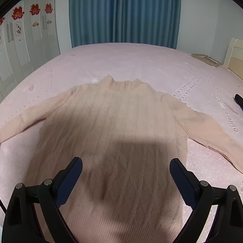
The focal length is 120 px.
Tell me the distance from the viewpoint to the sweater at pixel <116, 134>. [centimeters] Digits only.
23.9
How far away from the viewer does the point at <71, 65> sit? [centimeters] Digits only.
59.9
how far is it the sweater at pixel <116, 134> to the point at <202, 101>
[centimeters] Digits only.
33.7
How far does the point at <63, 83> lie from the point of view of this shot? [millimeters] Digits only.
430
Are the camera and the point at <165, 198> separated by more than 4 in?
yes
